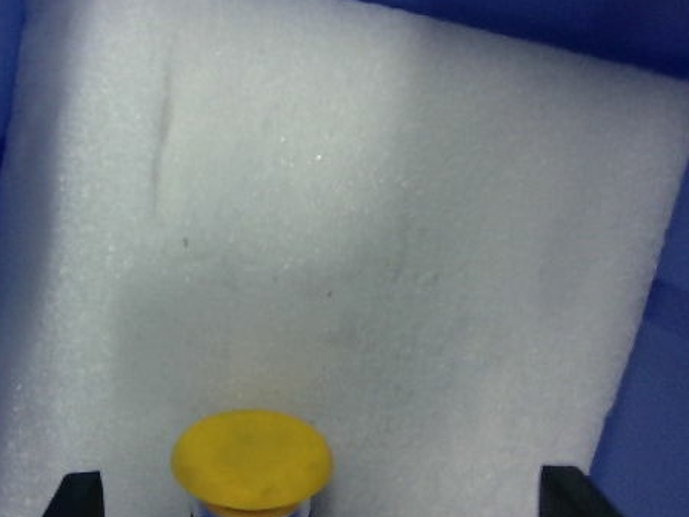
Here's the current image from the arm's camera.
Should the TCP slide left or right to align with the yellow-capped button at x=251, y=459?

left

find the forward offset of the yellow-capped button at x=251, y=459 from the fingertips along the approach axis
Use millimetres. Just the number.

8

